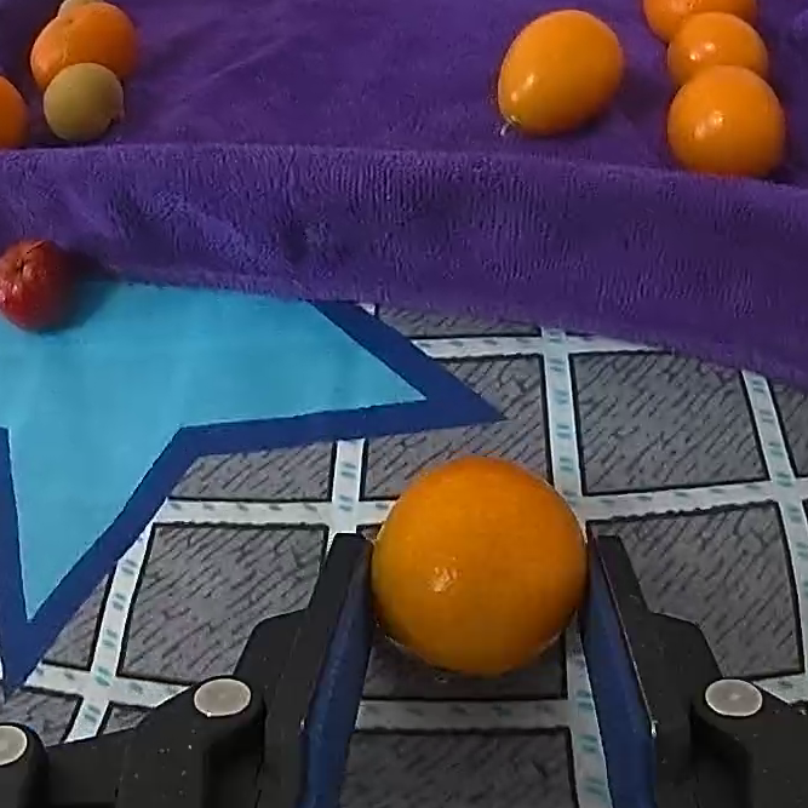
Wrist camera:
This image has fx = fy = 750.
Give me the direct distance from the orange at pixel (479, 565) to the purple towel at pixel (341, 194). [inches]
3.2 in
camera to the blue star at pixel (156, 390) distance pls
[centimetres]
15.8 cm
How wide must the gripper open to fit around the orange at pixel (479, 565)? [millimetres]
31 mm
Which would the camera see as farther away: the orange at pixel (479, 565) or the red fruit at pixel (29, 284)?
the red fruit
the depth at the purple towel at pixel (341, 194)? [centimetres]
14.7 cm
